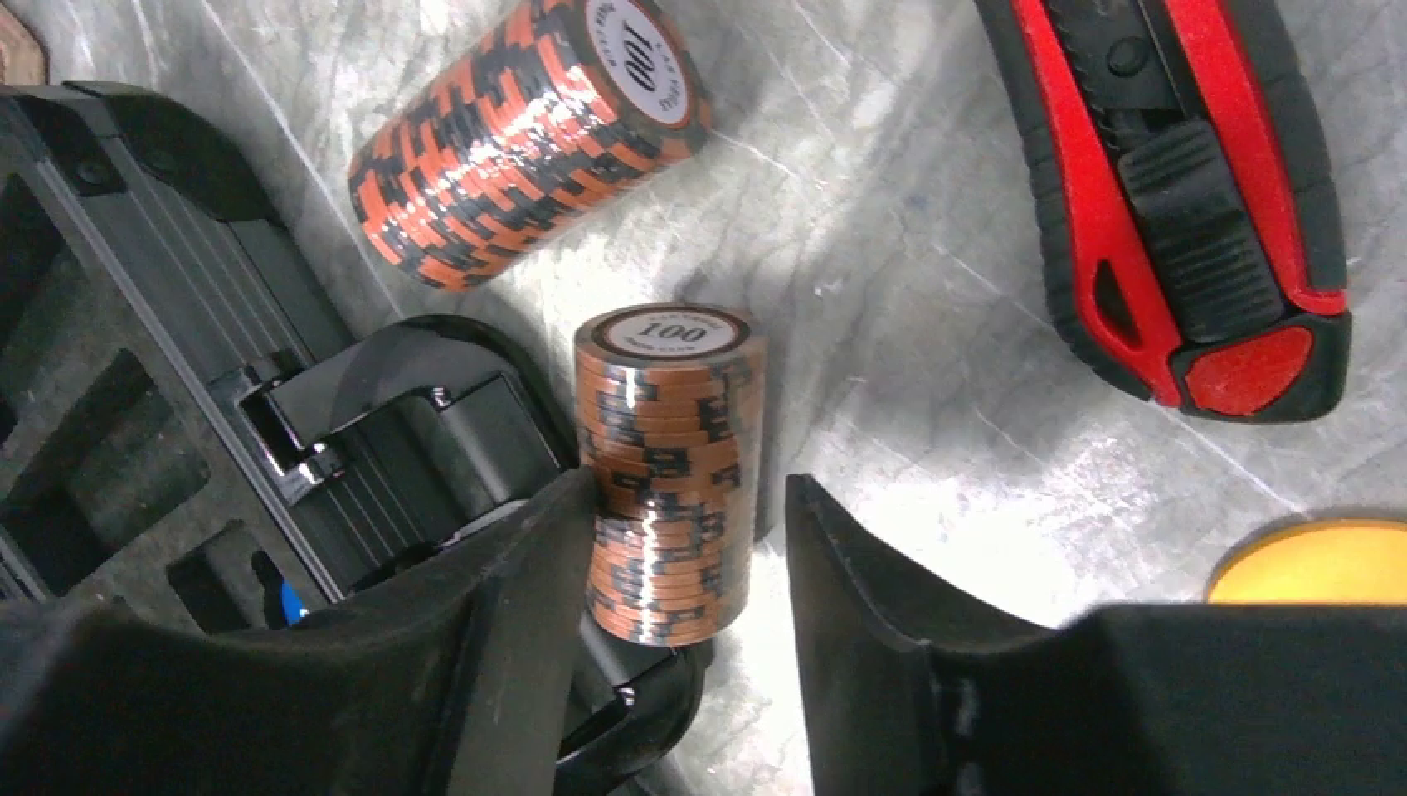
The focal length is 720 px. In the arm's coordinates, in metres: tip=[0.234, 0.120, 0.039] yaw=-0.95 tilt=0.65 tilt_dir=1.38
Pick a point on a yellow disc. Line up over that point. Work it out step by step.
Yellow disc: at (1331, 563)
Spot straight below the gripper: (688, 485)
Error right in the picture ≈ 0.113 m
Error up in the picture ≈ -0.001 m
Picture right, in the arm's axes = (cos(yaw), sin(yaw)) = (cos(-0.95), sin(-0.95)) = (0.582, -0.813)
Picture up, in the arm's axes = (-sin(yaw), cos(yaw)) = (0.813, 0.582)
Move = error right * picture right + error up * picture up = 0.113 * (0.582, -0.813) + (-0.001) * (0.813, 0.582) = (0.065, -0.092) m
Goal = tip + move = (0.234, 0.120) + (0.065, -0.092) = (0.299, 0.028) m
Length of the move = sqrt(0.065^2 + (-0.092)^2) = 0.113 m
Already lined up (within 0.02 m)? 0.113 >= 0.02, so no
